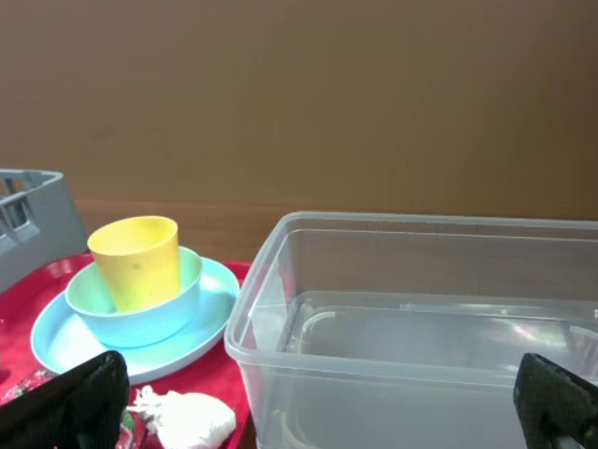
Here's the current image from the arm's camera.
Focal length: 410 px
Q: I need the depth offset of the spot at pixel (251,211) relative to the spot at pixel (333,86), please.
[A] 9.8 cm
[B] 41.9 cm
[C] 86.5 cm
[D] 20.3 cm
A: A
Q: Camera distance of the spot at pixel (564,381)?
[A] 7.5 cm
[B] 15.5 cm
A: A
Q: Range to the spot at pixel (411,136)?
[A] 27.9 cm
[B] 39.1 cm
[C] 54.8 cm
A: C
Q: which is nearer, the spot at pixel (71,387) or the spot at pixel (194,53)
[A] the spot at pixel (71,387)
[B] the spot at pixel (194,53)
A: A
Q: How far away does the spot at pixel (213,55) sit from the point where this was shot?
[A] 26.6 cm
[B] 55.4 cm
[C] 38.4 cm
A: B
Q: how far between the spot at pixel (564,381) and the spot at pixel (71,387)
[A] 5.8 cm
[B] 3.6 cm
[C] 9.4 cm
[D] 2.3 cm
A: C
Q: What is the true 3D distance from the spot at pixel (411,136) to the spot at pixel (333,86)?
[A] 12.7 cm
[B] 20.7 cm
[C] 34.0 cm
A: A
Q: The spot at pixel (213,55) is how far from the spot at pixel (251,211)?
[A] 22.9 cm
[B] 11.3 cm
A: A
